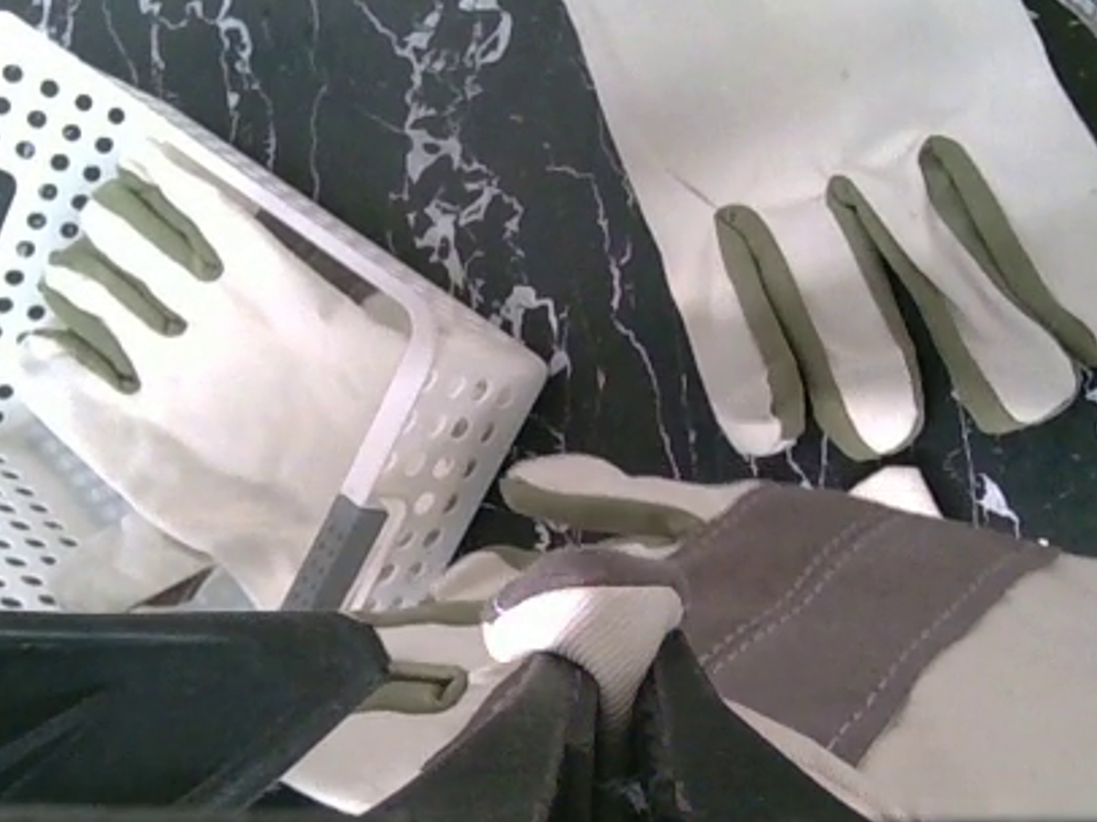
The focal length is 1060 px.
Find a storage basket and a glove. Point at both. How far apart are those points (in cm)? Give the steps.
Storage basket: pixel (1, 501), depth ≈ 48.7 cm
Glove: pixel (836, 104), depth ≈ 33.4 cm
Difference across the image ≈ 37.9 cm
Depth difference = 48.7 - 33.4 = 15.3 cm
Distance = √(difference across the image² + depth difference²) = √(37.9² + 15.3²) = 40.9 cm
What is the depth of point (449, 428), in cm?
35.0
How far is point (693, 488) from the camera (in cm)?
34.5
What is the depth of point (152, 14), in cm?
51.9
